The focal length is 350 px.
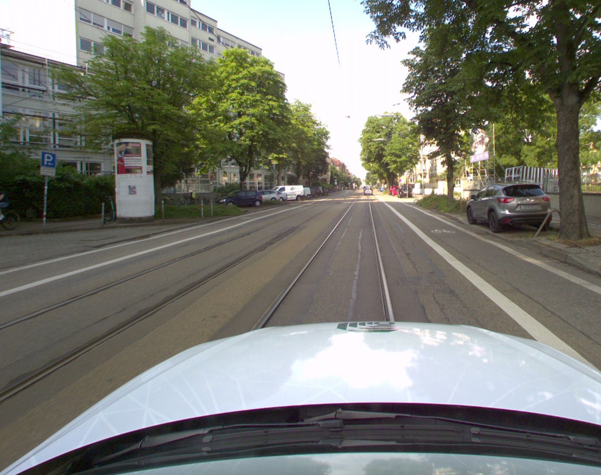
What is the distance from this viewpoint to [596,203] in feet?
39.8

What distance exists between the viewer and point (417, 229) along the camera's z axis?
12.9 metres

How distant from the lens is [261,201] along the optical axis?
33086 millimetres

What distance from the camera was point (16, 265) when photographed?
377 inches

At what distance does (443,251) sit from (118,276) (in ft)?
22.6

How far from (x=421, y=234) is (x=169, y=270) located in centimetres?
760

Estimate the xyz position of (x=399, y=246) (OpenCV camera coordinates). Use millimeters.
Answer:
(2646, 243, 9168)

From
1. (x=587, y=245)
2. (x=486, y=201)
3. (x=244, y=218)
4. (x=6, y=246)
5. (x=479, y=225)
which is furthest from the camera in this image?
(x=244, y=218)

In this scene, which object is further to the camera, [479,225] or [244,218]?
[244,218]

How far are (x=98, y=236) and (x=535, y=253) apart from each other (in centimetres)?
1480

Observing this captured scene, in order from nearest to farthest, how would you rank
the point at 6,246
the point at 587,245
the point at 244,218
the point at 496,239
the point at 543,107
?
1. the point at 587,245
2. the point at 543,107
3. the point at 496,239
4. the point at 6,246
5. the point at 244,218

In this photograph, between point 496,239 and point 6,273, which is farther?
point 496,239

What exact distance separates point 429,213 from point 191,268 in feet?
54.1

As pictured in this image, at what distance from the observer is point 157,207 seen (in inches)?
755

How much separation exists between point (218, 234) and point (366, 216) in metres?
8.37

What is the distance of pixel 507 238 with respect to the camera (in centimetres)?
984

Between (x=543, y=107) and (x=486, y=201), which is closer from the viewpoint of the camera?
(x=543, y=107)

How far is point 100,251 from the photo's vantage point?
11.4 meters

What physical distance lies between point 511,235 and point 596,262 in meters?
3.85

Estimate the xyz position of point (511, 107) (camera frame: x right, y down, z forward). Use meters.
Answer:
(8.71, -5.23, 12.82)

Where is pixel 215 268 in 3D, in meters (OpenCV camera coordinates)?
(-1.67, 0.58, 7.85)

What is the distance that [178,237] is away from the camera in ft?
45.0

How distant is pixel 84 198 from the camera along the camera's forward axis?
21636mm
